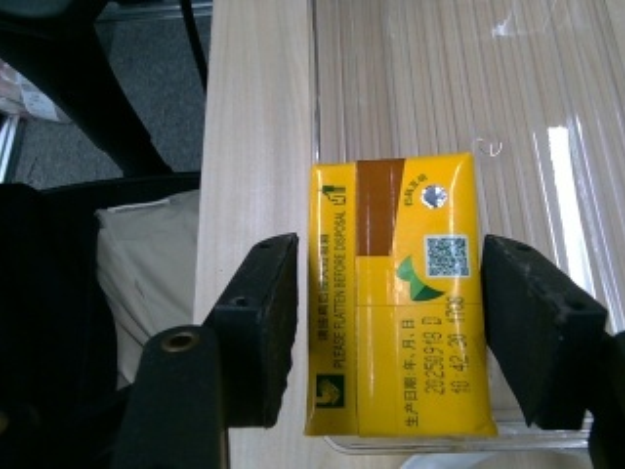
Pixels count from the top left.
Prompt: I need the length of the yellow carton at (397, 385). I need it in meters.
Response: It measures roughly 0.06 meters.

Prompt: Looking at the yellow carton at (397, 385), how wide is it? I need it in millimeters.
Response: 32 millimeters wide.

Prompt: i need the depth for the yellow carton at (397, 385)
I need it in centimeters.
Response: The depth is 8 centimeters.

